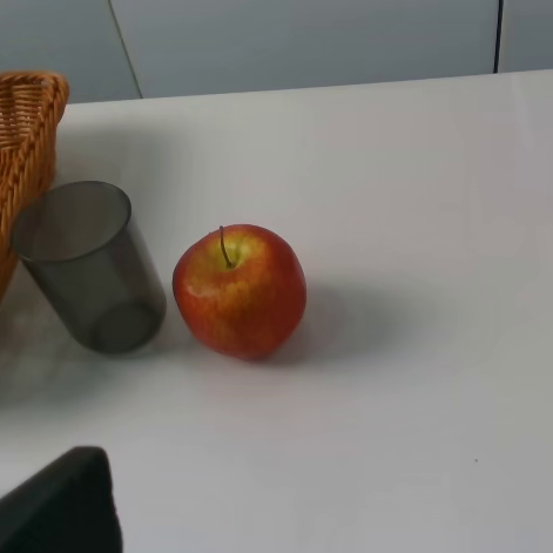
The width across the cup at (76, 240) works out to 6.4cm.
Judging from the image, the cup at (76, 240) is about 11.1cm long.
